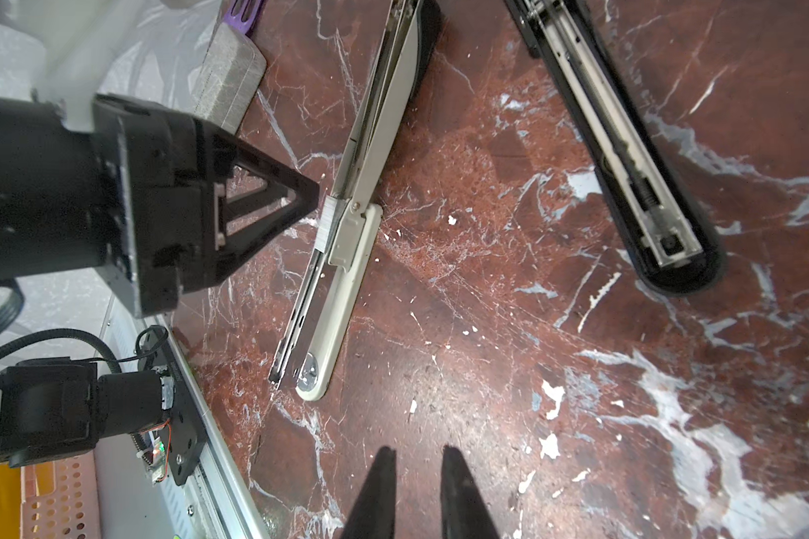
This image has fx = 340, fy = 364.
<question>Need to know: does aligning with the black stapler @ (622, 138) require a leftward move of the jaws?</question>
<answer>no</answer>
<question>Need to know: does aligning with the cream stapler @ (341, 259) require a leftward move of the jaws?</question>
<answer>yes</answer>
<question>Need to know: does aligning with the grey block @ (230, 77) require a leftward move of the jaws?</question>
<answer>yes</answer>
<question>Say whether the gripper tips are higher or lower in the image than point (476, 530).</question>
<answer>higher</answer>
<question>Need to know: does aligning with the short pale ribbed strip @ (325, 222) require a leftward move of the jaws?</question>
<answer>yes</answer>
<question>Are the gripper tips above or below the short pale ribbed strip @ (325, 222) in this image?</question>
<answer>below</answer>
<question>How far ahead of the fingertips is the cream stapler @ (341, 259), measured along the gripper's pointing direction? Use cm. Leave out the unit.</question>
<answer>15.8</answer>
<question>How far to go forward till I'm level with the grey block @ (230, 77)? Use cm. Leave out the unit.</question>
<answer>34.2</answer>
